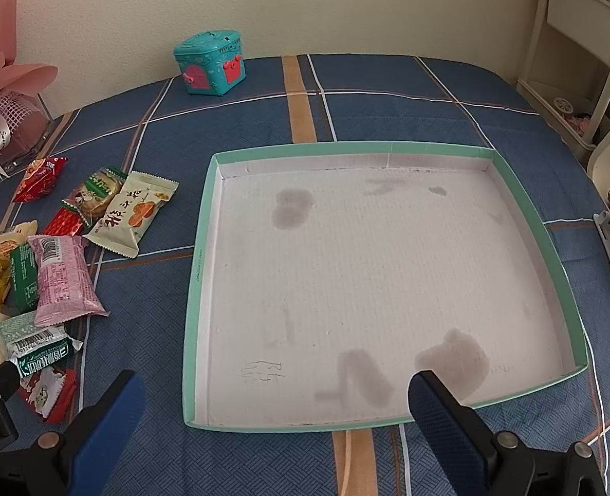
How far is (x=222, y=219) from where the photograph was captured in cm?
27.4

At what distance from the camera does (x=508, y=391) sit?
18.1 cm

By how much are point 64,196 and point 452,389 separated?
0.47 m

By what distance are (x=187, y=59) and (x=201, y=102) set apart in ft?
0.23

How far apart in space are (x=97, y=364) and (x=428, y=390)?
0.24m

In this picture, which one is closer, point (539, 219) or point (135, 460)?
point (135, 460)

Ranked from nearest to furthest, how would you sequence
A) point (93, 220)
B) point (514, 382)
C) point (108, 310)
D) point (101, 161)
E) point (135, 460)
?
point (135, 460) → point (514, 382) → point (108, 310) → point (93, 220) → point (101, 161)

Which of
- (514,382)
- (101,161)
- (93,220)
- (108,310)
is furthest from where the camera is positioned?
(101,161)

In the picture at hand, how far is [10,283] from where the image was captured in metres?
0.24

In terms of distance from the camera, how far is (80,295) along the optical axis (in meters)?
0.20

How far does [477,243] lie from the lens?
0.25 m

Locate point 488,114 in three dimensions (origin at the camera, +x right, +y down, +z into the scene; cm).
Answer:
(27.7, -20.6, 38.5)

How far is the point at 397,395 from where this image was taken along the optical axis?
187 mm

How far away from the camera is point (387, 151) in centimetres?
29.4

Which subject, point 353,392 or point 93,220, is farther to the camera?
point 93,220

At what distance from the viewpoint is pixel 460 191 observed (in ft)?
0.95

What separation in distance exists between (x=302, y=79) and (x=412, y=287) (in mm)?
347

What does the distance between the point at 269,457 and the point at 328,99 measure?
0.40 m

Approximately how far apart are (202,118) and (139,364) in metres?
0.31

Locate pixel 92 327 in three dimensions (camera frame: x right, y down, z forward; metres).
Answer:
(-0.181, 0.064, 0.219)

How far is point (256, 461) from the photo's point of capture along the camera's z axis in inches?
6.46

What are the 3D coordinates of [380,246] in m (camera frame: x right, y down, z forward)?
(0.061, -0.002, 0.253)

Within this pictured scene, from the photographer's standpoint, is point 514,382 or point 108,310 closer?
point 514,382
